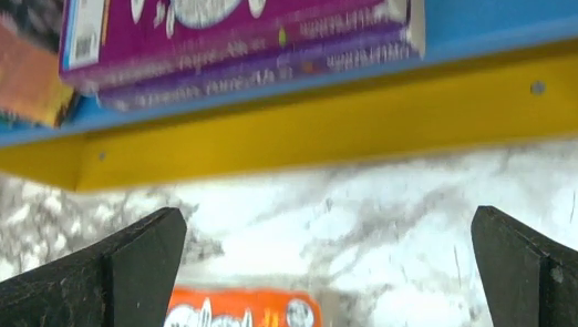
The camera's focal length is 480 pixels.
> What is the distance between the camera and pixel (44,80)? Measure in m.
0.321 metres
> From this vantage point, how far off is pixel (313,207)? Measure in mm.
389 millimetres
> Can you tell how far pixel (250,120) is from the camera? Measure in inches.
17.2 inches
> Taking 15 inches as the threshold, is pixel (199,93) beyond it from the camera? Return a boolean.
false
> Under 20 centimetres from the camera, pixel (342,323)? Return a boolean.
false
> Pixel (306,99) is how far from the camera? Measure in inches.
16.2 inches
